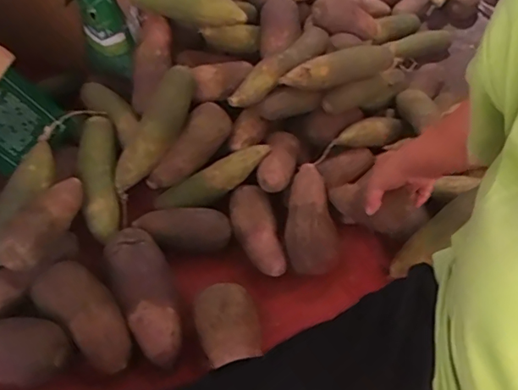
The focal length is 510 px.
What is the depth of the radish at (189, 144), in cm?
82.5
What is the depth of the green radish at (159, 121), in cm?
79.4
